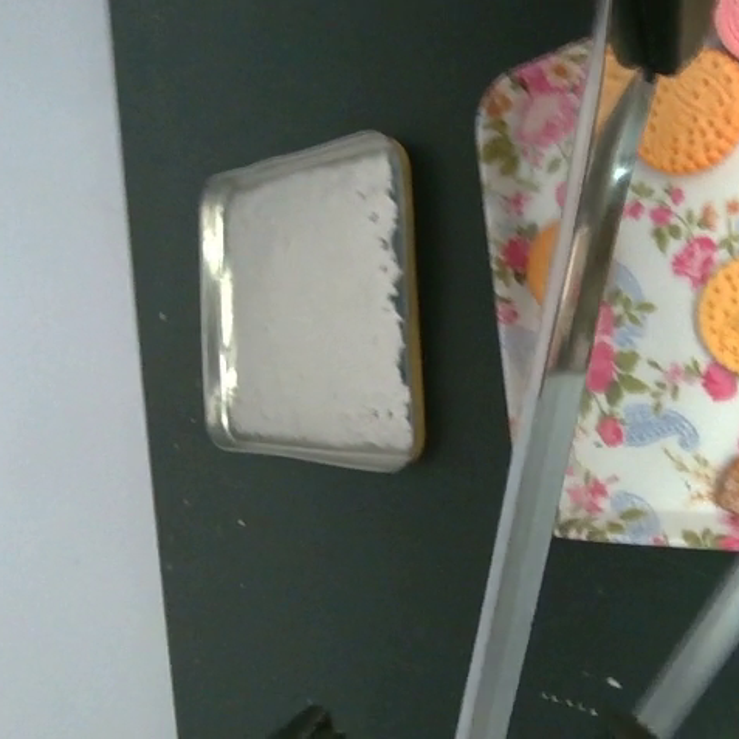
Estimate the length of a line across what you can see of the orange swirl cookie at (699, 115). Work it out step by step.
Physical span: about 4.6 cm
Edge pixels: (683, 172), (718, 52)
Span in pixels = sqrt((718 - 683)^2 + (172 - 52)^2) = 125 px
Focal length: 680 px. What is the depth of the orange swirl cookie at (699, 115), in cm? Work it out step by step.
Distance from the camera = focal length * physical span / span in pixels = 680 * 4.6 / 125 = 25.0 cm
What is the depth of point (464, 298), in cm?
34.7
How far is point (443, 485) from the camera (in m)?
0.365
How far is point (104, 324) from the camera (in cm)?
55.0
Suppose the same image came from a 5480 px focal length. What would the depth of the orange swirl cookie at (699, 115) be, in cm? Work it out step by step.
Distance from the camera = focal length * physical span / span in pixels = 5480 * 4.6 / 125 = 201.7 cm
